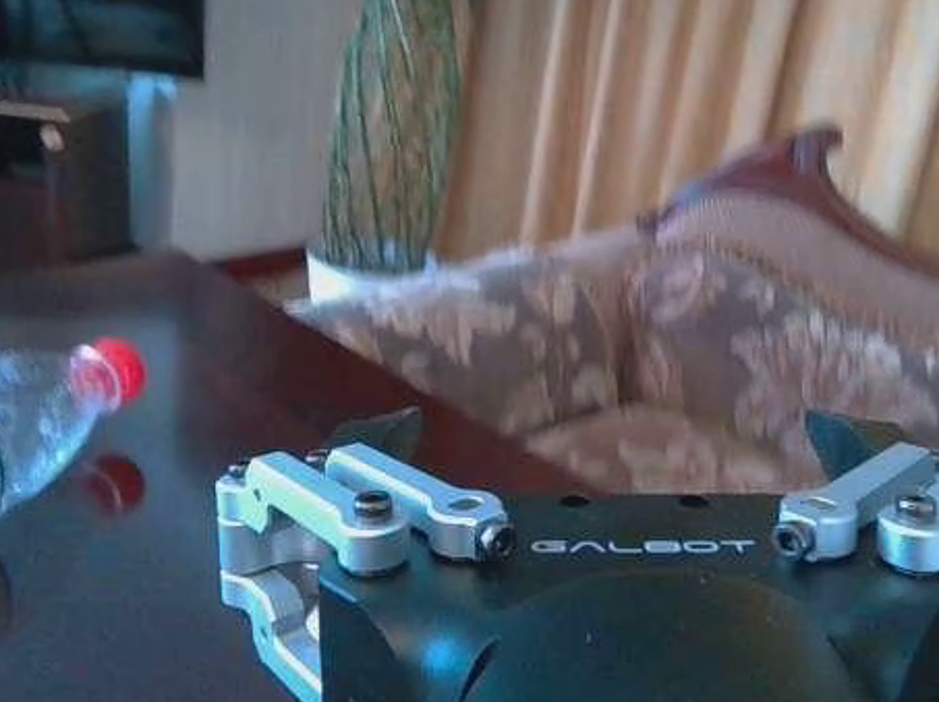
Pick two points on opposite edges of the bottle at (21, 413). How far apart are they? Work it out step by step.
Actual size ≈ 6.1 cm
Opposite edges: (6, 352), (40, 489)
Apparent size = √((40 − 6)² + (489 − 352)²) = 141 px
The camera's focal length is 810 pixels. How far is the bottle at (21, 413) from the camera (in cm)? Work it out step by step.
Distance = focal length × actual size ÷ apparent size = 810 × 6.1 ÷ 141 = 35.0 cm
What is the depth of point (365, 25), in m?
1.911
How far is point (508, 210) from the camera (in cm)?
268.7
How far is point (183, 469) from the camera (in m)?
0.393
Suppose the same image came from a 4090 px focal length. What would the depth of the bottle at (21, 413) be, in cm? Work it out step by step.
Distance = focal length × actual size ÷ apparent size = 4090 × 6.1 ÷ 141 = 176.9 cm
